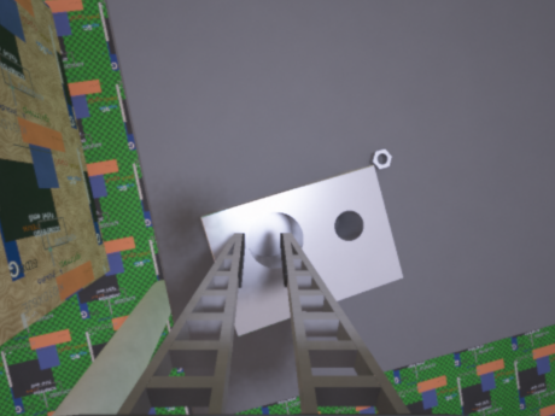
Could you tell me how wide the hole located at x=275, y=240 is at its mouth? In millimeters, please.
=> approximately 34 mm
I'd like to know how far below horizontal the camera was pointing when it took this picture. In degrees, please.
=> approximately 79 deg
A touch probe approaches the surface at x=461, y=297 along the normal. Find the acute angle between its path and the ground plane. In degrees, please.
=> approximately 90 deg
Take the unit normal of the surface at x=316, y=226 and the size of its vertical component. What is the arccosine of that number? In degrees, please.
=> approximately 0 deg
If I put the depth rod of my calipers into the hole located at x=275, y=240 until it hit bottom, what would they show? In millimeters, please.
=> approximately 31 mm
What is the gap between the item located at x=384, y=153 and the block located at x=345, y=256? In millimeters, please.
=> approximately 17 mm
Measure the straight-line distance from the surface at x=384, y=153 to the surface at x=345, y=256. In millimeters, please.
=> approximately 86 mm
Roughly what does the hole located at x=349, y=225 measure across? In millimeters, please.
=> approximately 19 mm
